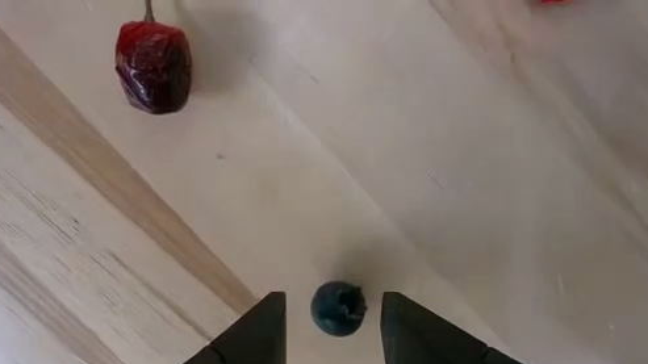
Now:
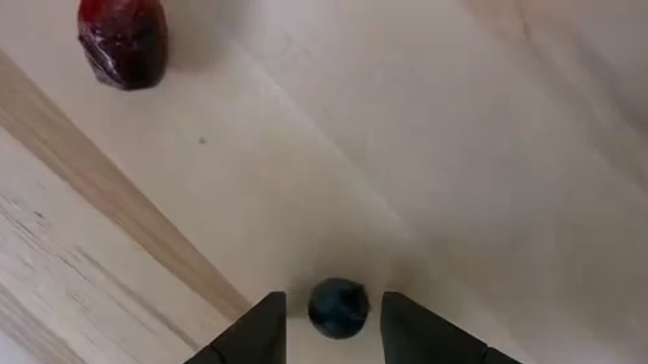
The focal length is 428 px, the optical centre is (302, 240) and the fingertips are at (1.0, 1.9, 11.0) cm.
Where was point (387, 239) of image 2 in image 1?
[383, 243]
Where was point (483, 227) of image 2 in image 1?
[470, 234]
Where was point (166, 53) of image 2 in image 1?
[190, 81]
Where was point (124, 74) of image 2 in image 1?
[153, 100]
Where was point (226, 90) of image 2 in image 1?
[244, 112]
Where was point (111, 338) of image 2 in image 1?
[135, 330]
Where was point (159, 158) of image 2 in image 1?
[182, 172]
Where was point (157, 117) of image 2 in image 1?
[180, 136]
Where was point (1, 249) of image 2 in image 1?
[41, 249]
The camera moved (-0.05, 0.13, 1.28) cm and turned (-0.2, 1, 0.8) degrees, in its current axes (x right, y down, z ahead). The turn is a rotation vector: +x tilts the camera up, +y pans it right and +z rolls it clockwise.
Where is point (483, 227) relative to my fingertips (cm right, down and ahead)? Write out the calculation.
In image 1: (470, 234)
Lens distortion: small
Without the rotation = (470, 234) rotated by (0.2, -1, -0.8) degrees = (461, 230)
Shift in x = 461 − 483 = -22 px
Pixels from centre = 461 − 302 = 159 px
Depth = (focal length × move right − pixels from centre × move ahead) ÷ shift = (428 × (-0.05) − 159 × 1.28) ÷ (-22) = (-21.4 − 203.52) ÷ (-22) = -224.92 ÷ (-22) = 10.2 cm
Right of the camera = (x − centre x) × depth ÷ focal length = (483 − 302) × 10.2 ÷ 428 = 4.3 cm
Down from the camera = (y − centre y) × depth ÷ focal length = (227 − 240) × 10.2 ÷ 428 = -0.3 cm
From the fingertips = (right, down, depth) − fingertips = (4.3, -0.3, 10.2) − (1.0, 1.9, 11.0) = (3.3, -2.2, -0.8) cm
Between the fingers? no
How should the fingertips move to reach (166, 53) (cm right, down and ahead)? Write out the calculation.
In image 1: (190, 81)
Lens distortion: small
Without the rotation = (190, 81) rotated by (0.2, -1, -0.8) degrees = (180, 80)
Shift in y = 80 − 53 = 27 px
Pixels from centre = 80 − 240 = -160 px
Depth = (focal length × move down − pixels from centre × move ahead) ÷ shift = (428 × 0.13 − (-160) × 1.28) ÷ 27 = (55.64 − (-204.8)) ÷ 27 = 260.44 ÷ 27 = 9.6 cm
Right of the camera = (x − centre x) × depth ÷ focal length = (166 − 302) × 9.6 ÷ 428 = -3.1 cm
Down from the camera = (y − centre y) × depth ÷ focal length = (53 − 240) × 9.6 ÷ 428 = -4.2 cm
From the fingertips = (right, down, depth) − fingertips = (-3.1, -4.2, 9.6) − (1.0, 1.9, 11.0) = (-4.1, -6.1, -1.4) cm
Between the fingers? no
